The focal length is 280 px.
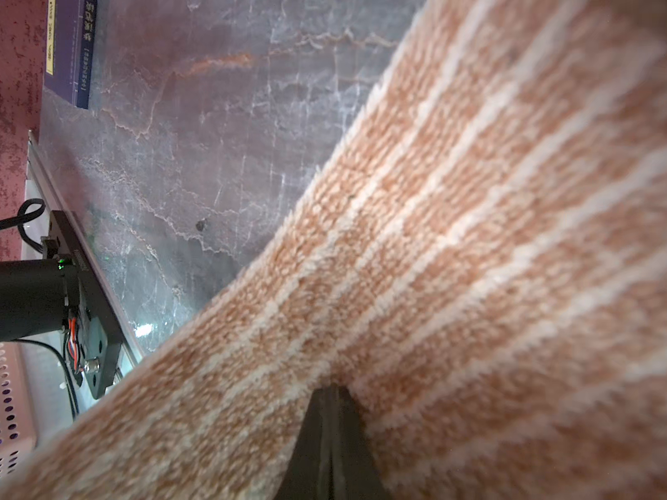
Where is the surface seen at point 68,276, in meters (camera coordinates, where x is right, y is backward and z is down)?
(-0.239, -0.246, 0.023)

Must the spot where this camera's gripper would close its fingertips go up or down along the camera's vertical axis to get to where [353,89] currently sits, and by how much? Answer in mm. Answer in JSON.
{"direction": "up", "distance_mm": 99}

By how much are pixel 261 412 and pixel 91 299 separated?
20.9 centimetres

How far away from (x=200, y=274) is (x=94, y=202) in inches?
7.07

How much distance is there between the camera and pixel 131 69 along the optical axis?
192 mm

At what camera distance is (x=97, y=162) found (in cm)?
23.9

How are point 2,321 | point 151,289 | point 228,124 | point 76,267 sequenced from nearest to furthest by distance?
1. point 228,124
2. point 151,289
3. point 2,321
4. point 76,267

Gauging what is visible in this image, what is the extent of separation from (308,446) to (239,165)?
107mm

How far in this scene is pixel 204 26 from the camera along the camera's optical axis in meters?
0.140

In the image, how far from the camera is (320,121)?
10.1cm

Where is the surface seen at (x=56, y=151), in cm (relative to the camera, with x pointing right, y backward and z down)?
(-32.6, -32.0, -10.8)

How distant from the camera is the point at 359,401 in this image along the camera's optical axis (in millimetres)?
98

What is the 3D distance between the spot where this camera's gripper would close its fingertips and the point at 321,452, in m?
0.028

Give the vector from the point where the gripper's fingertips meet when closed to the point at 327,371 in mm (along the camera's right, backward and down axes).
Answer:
(-1, -10, -7)

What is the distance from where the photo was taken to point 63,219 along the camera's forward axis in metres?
0.297

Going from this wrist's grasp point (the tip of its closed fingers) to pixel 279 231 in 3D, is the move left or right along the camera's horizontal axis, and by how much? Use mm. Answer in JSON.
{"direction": "left", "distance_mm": 21}

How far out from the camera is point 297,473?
6.2 centimetres

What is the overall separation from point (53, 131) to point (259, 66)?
1.206ft

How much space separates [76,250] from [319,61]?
0.306m

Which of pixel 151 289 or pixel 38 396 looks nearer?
pixel 151 289

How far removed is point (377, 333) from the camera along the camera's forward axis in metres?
0.095

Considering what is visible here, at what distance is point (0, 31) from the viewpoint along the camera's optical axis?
1.131 feet

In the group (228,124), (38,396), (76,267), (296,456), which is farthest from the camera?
(38,396)

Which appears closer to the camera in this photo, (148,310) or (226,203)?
(226,203)

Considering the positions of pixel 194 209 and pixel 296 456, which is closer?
pixel 296 456

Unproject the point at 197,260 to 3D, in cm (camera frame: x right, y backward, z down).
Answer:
(-7.5, -15.2, 0.5)

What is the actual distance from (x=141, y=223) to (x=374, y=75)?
0.183 metres
